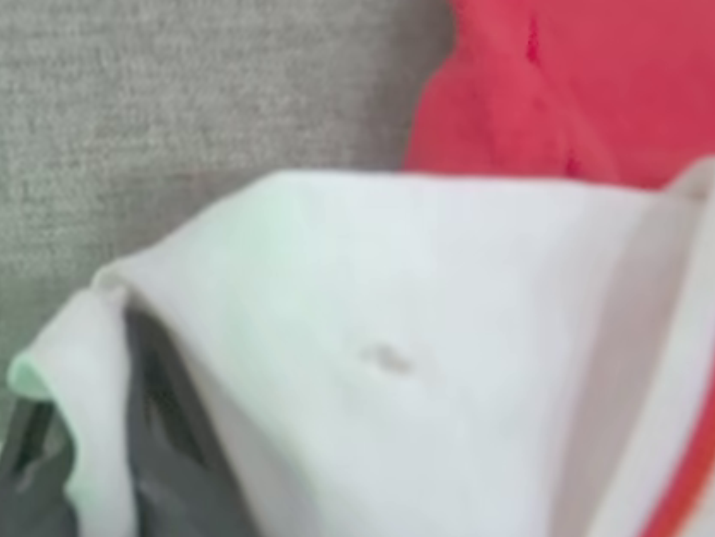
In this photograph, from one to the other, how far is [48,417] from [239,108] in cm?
5.9

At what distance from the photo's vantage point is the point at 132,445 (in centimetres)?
7.5

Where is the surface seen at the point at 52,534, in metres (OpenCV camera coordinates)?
(-0.025, 0.022, 0.067)

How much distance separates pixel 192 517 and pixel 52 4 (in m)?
0.079

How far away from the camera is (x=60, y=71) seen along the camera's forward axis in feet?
0.366

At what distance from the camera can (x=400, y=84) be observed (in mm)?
133

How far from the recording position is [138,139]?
0.114 metres

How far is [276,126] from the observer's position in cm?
12.3

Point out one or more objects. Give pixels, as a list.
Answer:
- white sleeve (391, 393)

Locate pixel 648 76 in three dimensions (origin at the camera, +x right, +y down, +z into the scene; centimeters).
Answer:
(4.3, -3.0, 14.5)

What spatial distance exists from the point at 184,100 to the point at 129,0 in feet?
0.059

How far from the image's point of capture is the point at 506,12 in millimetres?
134

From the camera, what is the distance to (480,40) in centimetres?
13.0

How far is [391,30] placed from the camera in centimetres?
13.6
